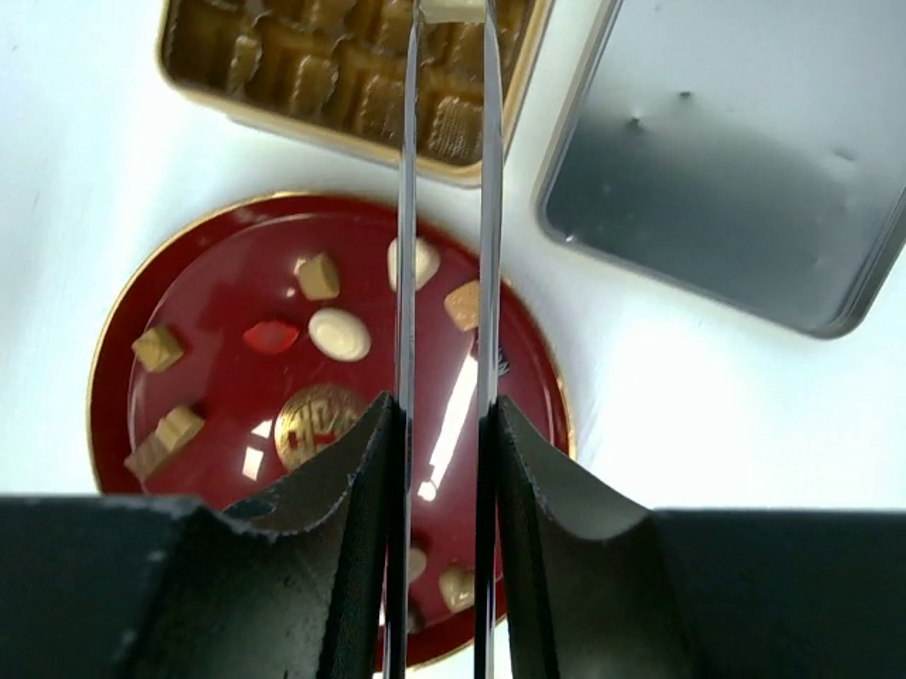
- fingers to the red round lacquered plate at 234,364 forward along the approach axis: 13 centimetres
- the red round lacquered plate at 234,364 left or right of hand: left
